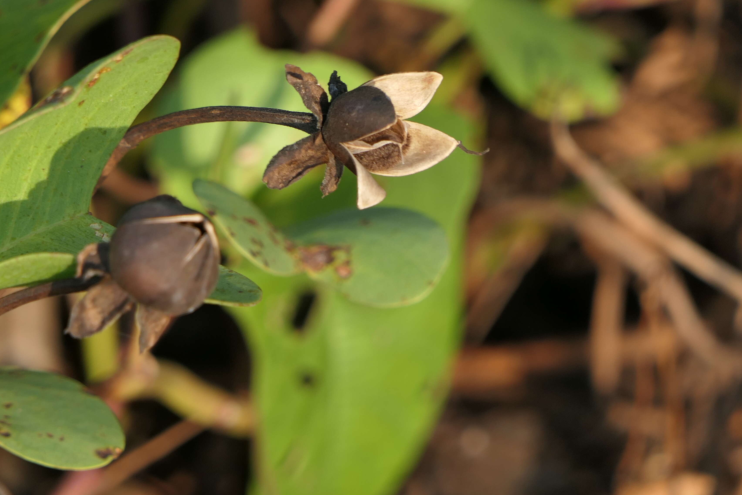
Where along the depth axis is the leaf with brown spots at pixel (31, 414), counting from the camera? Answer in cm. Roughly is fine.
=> 15 cm
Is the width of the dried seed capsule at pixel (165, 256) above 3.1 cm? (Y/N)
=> N
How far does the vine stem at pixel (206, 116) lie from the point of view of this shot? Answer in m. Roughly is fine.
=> 0.15 m
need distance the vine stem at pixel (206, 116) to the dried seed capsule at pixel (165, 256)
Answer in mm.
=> 24 mm
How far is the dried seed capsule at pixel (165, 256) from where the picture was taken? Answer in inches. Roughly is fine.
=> 5 in
